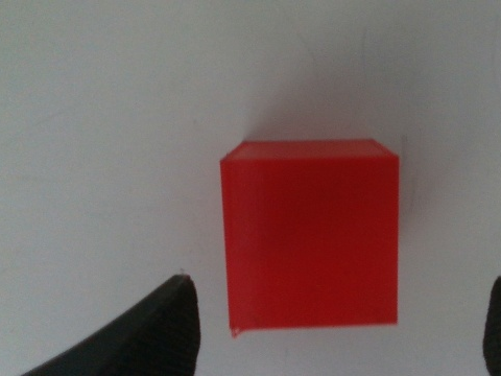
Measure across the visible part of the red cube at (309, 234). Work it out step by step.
True size ≈ 4.7 cm
Edge pixels: (225, 239), (398, 230)
Size in the image = √((398 - 225)² + (239 - 230)²) = 173 px
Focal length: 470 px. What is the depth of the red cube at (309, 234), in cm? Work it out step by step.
Depth = focal length × true size / size in the image = 470 × 4.7 / 173 = 12.8 cm
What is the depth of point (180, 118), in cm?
16.9
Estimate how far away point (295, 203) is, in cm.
12.5
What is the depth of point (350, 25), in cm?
16.6
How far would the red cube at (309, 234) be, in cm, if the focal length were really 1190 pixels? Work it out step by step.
Depth = focal length × true size / size in the image = 1190 × 4.7 / 173 = 32.3 cm
